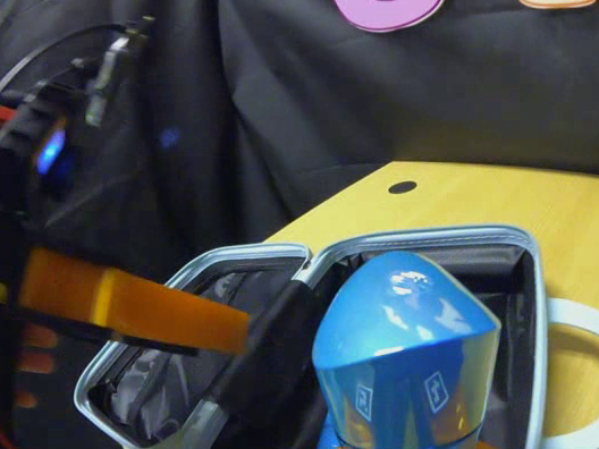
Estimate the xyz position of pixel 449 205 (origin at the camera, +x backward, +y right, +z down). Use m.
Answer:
(-0.539, 0.234, -0.039)

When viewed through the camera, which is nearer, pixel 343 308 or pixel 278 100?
pixel 343 308

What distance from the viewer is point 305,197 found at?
3.272 feet

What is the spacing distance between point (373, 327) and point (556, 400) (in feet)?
0.81

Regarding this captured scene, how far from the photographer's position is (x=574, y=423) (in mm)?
165

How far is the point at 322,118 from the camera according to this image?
803 mm

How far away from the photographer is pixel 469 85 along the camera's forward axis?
540mm

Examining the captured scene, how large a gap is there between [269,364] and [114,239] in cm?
95.0

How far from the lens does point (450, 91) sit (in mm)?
570

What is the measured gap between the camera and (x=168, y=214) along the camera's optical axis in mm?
1159

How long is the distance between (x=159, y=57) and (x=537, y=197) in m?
0.92

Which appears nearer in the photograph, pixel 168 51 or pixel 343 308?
pixel 343 308

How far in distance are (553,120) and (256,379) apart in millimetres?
582

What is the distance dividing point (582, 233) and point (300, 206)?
0.76 metres

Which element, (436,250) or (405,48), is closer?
(436,250)

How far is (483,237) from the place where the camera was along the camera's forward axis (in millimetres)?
310

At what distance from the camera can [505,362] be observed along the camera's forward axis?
0.721 feet

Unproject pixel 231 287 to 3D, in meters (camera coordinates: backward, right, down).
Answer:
(-0.467, -0.091, 0.089)

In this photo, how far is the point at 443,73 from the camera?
0.56m

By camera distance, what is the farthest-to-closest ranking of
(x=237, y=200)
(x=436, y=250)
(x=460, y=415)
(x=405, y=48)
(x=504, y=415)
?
(x=237, y=200) > (x=405, y=48) > (x=436, y=250) > (x=504, y=415) > (x=460, y=415)

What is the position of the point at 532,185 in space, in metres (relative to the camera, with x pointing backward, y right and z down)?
(-0.509, 0.374, -0.089)

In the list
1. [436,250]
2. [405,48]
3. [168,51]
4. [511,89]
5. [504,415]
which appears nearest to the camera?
[504,415]

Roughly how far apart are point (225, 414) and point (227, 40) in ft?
3.10
